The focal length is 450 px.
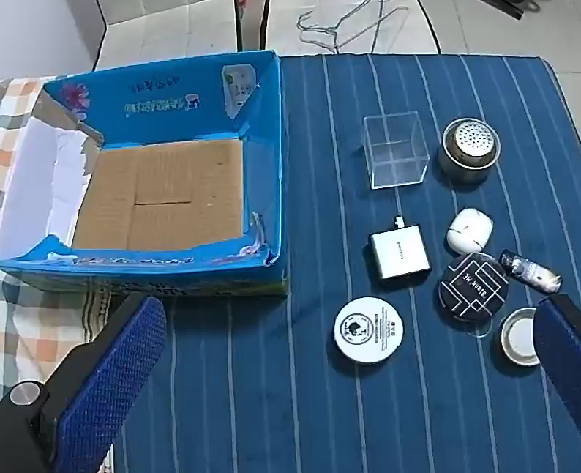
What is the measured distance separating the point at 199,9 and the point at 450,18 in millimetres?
1003

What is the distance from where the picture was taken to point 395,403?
439mm

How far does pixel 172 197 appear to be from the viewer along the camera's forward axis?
55.5 cm

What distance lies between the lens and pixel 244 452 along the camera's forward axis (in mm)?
439

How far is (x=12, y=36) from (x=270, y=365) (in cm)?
106.3

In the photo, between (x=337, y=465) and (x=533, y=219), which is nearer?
(x=337, y=465)

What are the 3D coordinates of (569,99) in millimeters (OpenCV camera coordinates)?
(999, -471, 1342)

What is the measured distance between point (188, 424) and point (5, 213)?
1.042 ft

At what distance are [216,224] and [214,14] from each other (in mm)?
821

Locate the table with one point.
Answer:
[352,441]

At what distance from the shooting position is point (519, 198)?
49.8 cm

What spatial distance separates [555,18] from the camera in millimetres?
1487

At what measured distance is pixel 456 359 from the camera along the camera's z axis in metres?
0.445

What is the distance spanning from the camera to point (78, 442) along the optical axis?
0.078 m

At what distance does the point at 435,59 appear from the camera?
0.582 metres

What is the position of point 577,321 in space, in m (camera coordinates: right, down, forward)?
(0.066, 0.022, 0.089)

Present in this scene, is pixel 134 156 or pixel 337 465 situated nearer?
pixel 337 465

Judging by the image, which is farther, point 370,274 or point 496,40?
point 496,40

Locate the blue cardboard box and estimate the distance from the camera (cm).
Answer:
[235,272], 41.3 cm
